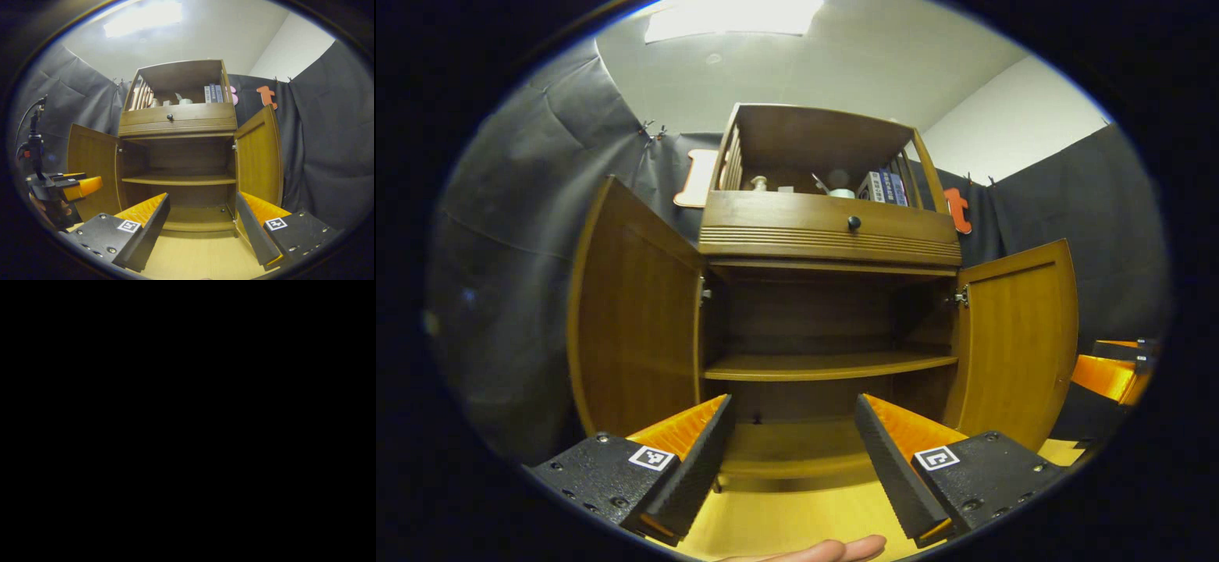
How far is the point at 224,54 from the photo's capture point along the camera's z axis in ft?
5.759

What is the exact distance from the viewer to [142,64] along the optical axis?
5.991 feet

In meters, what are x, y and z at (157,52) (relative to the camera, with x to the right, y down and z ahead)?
(-0.568, -1.692, 1.594)

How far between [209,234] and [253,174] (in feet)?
1.704

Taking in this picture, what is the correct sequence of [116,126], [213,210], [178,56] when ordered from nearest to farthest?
1. [213,210]
2. [116,126]
3. [178,56]

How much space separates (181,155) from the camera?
832mm

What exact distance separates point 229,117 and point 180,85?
0.623 meters

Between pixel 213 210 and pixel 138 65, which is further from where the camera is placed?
pixel 138 65

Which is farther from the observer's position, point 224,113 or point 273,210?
point 224,113

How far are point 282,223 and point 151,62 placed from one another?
2.577m

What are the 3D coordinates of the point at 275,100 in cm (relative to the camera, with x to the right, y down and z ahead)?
(81.0, -42.5, 89.1)

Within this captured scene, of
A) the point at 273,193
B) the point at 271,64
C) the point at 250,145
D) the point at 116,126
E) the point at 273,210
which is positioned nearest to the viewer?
the point at 273,210

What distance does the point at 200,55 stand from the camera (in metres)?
1.817

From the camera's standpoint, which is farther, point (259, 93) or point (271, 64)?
point (271, 64)

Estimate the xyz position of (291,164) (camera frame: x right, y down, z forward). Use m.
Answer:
(0.817, 0.225, 0.722)

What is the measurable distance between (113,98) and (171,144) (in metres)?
0.751

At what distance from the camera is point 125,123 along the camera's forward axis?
564mm

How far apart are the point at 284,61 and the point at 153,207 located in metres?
2.040

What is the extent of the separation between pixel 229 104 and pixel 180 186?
2.181 feet

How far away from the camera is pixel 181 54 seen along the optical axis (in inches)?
68.97

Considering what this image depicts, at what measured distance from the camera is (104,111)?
2.930 ft

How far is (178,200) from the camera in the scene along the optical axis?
797 mm

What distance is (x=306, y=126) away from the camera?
687mm
